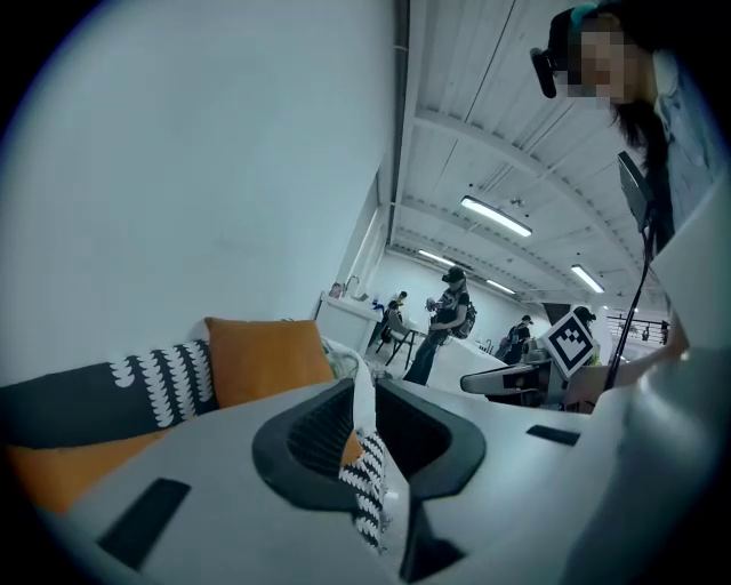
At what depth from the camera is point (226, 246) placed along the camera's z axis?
0.403 meters

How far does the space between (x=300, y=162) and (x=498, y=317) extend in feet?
18.051

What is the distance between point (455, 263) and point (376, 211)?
251.2 cm

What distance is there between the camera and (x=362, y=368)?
2.393 feet

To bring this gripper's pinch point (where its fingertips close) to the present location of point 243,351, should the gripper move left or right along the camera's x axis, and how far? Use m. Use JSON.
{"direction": "left", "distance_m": 0.331}

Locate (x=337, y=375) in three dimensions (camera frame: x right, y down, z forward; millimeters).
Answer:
(-106, 327, 647)

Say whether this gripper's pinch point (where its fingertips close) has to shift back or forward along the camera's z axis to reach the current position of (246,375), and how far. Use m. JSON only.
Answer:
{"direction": "forward", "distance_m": 0.251}

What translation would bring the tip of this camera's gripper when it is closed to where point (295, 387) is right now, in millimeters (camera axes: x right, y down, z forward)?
(-204, 215, 326)

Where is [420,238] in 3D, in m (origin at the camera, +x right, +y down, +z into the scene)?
(1.453, -1.426, 4.180)

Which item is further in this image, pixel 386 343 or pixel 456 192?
pixel 386 343

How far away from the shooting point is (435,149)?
1687 millimetres

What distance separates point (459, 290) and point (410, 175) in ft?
6.545

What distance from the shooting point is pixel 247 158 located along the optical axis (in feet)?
1.111

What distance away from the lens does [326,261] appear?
119.3 centimetres

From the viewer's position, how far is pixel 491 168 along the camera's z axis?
1571 millimetres

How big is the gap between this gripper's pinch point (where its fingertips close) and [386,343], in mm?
3249

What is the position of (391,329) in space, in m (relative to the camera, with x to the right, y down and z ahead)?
(0.414, 0.551, 2.590)

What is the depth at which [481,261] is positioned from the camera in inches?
163.81

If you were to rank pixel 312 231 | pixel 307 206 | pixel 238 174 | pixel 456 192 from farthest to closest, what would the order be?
1. pixel 456 192
2. pixel 312 231
3. pixel 307 206
4. pixel 238 174

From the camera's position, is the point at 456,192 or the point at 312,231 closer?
the point at 312,231

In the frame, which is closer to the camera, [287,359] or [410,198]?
[287,359]

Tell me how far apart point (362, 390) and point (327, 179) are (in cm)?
101.5

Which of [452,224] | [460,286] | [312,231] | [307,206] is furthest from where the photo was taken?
[452,224]

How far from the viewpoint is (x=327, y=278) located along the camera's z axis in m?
1.341

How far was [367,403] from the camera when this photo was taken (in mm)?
641

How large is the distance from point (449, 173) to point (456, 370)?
3.195 metres

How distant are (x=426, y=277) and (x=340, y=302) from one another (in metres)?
3.435
